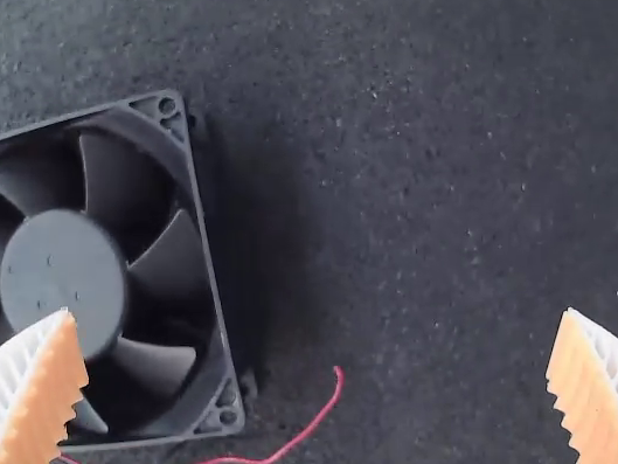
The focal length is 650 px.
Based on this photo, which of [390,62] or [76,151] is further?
[390,62]

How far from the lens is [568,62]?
197mm

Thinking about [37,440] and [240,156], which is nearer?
[37,440]

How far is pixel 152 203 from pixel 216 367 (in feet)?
0.161

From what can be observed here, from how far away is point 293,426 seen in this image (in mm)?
196

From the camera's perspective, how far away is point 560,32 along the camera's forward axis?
19.7cm

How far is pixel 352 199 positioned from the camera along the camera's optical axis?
19.8 centimetres

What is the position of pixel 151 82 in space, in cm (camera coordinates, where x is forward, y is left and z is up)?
(20.1, 5.2, 4.9)

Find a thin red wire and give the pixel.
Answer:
(266,462)

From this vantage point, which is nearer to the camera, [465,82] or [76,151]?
[76,151]

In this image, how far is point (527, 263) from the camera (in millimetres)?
195

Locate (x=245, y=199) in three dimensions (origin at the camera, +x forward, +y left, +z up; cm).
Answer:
(19.9, 1.9, 1.0)

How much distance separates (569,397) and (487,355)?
8.0 cm

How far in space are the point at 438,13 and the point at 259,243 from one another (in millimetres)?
96

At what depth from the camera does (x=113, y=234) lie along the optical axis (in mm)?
172

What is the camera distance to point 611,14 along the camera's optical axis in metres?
0.197

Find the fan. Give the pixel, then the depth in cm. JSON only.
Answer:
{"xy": [81, 275], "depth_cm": 17.0}

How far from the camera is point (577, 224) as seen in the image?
195 millimetres
